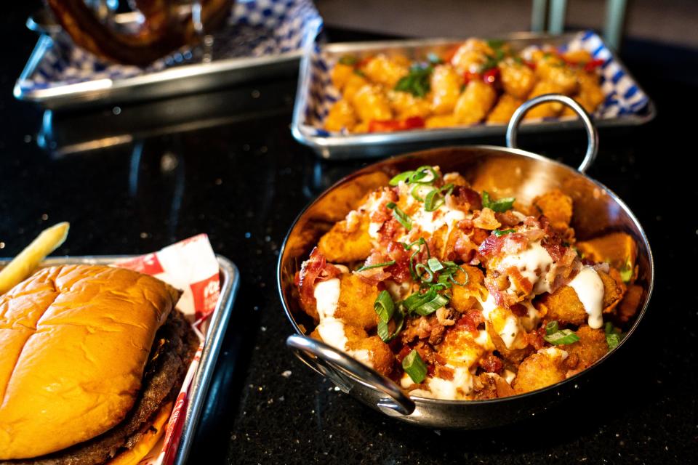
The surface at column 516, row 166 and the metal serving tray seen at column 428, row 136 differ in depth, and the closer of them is the surface at column 516, row 166.
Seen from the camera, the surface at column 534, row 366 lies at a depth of 35.5 centimeters.
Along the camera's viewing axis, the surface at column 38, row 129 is 64.8 centimeters out.
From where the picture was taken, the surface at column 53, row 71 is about 69.9 centimeters away.
